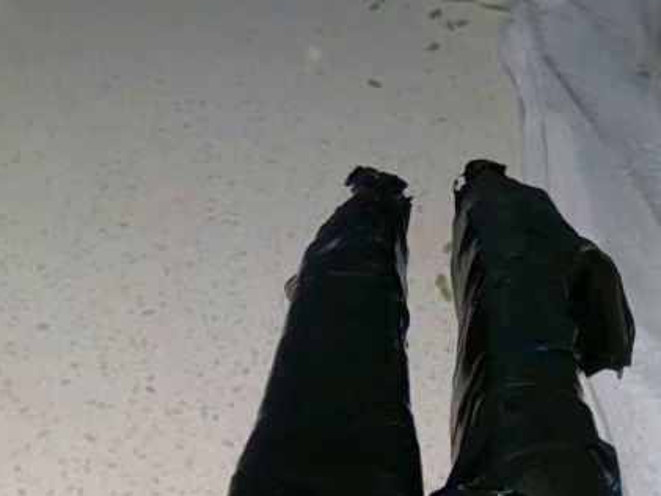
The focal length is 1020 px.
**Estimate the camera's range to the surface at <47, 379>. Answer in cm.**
Roughly 39.6 cm.

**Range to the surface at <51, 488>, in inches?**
Roughly 14.2 in.

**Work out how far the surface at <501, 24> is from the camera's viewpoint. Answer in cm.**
Roughly 60.4 cm.

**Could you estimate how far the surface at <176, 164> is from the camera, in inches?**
Roughly 19.5 in.

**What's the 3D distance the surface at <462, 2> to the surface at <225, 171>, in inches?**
Roughly 8.3 in.

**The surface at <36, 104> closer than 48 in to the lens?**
Yes.

